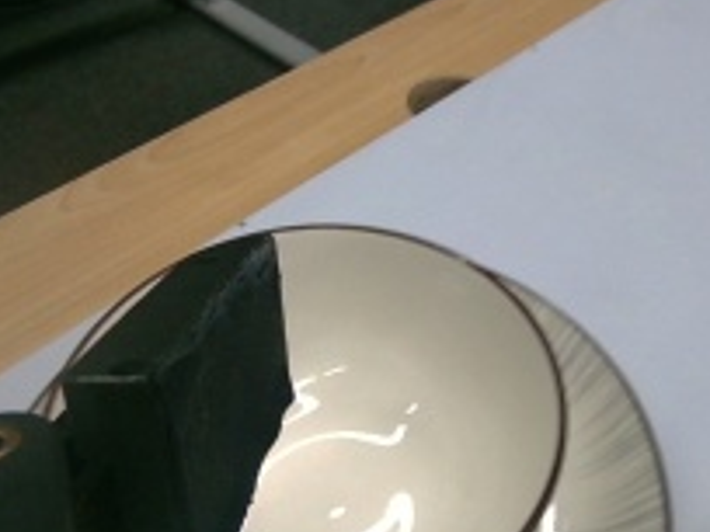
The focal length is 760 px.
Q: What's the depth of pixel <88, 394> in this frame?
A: 7.4 centimeters
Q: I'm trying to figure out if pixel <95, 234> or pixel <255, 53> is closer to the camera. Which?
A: Pixel <95, 234>
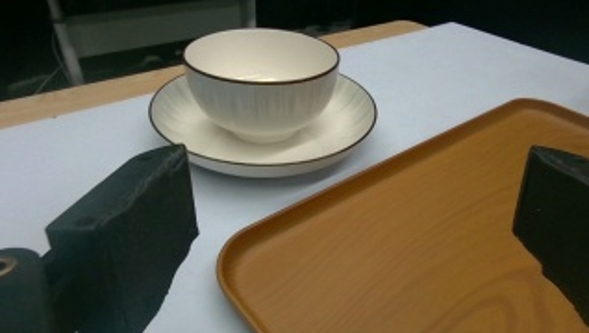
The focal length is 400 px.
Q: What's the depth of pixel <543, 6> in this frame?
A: 81.5 centimeters
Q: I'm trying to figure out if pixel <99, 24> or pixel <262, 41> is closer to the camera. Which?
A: Pixel <262, 41>
